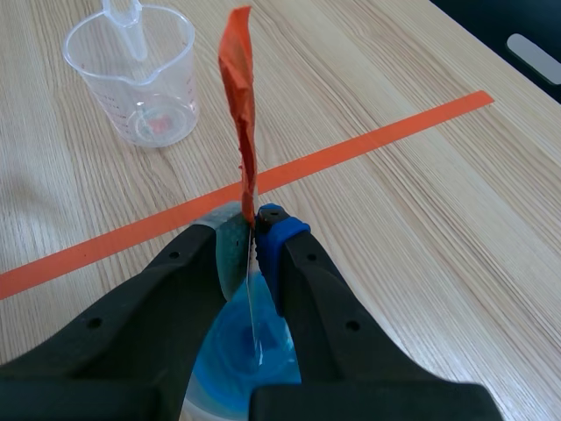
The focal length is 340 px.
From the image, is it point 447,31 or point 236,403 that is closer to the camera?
point 236,403

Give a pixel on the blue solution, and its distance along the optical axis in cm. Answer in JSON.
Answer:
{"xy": [245, 352], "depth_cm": 21.5}

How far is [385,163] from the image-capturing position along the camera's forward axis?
1.024 feet

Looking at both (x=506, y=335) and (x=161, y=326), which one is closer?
(x=161, y=326)

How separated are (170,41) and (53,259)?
0.20 metres

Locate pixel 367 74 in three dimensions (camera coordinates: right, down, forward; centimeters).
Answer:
(8.9, -14.6, 37.2)

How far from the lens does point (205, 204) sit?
28.3 centimetres

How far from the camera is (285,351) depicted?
0.711ft

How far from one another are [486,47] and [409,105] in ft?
0.49

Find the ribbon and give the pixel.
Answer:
(241, 131)

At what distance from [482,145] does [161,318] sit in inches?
13.54

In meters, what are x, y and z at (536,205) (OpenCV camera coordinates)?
(0.219, -0.003, 0.296)

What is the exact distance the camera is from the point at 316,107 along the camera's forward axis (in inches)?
13.56

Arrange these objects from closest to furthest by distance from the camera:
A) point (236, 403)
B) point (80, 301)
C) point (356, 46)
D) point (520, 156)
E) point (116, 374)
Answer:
point (116, 374)
point (236, 403)
point (80, 301)
point (520, 156)
point (356, 46)

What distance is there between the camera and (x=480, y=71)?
383 millimetres

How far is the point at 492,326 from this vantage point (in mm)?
243

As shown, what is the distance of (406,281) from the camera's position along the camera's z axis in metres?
0.26

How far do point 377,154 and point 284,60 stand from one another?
157 mm

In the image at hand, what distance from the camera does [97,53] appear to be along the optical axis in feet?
0.90
